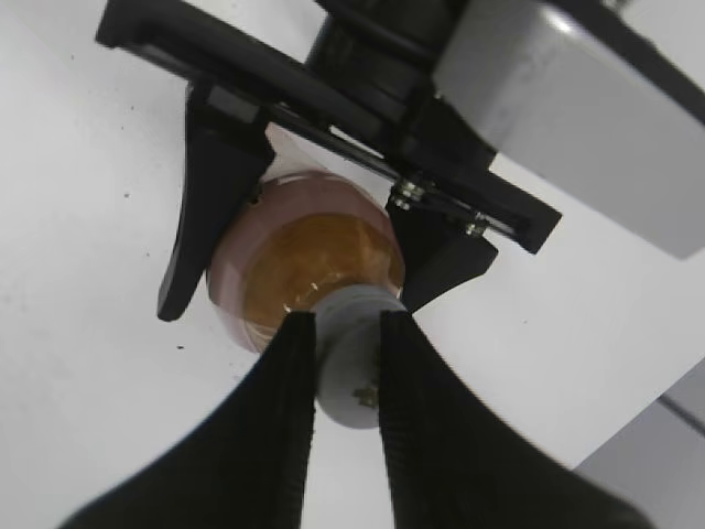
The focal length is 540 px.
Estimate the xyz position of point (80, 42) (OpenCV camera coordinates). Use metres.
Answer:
(-0.135, -0.099, 0.268)

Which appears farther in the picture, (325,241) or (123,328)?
(123,328)

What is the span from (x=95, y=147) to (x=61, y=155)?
0.056 feet

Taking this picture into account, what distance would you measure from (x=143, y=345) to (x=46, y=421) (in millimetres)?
71

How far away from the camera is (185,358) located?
33.8 cm

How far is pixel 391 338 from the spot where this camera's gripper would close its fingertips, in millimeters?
19

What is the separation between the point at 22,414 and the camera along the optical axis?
0.317 m

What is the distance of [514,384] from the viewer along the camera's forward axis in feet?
1.402

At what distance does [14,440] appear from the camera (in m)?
0.320

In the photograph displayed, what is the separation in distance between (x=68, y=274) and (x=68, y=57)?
11.4 centimetres

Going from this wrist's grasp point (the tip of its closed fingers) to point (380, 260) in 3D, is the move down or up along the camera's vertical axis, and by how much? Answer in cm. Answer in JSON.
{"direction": "up", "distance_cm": 2.1}

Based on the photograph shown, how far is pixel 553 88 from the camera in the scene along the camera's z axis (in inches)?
3.10

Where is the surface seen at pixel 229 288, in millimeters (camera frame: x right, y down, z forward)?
(-34, 12, 146)

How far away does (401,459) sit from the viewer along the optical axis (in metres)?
0.093

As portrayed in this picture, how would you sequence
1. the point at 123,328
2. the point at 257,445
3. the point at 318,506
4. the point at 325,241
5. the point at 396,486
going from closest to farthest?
the point at 257,445 < the point at 396,486 < the point at 325,241 < the point at 123,328 < the point at 318,506

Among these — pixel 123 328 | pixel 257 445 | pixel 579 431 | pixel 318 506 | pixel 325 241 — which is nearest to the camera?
pixel 257 445

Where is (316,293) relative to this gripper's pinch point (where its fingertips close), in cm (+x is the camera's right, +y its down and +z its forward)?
(-0.9, -1.3, 1.5)

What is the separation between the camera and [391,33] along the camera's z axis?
0.407 feet

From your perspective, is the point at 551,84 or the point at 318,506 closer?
the point at 551,84

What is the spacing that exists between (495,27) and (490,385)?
37.9 cm

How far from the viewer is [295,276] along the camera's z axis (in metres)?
0.138

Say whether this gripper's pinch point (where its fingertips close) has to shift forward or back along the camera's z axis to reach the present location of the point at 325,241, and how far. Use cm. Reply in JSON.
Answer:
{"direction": "forward", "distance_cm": 1.9}

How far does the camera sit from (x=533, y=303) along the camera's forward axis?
1.334 ft

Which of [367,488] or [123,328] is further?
[367,488]

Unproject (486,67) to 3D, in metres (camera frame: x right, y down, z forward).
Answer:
(0.020, -0.026, 0.082)

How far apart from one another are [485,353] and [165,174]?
0.853 ft
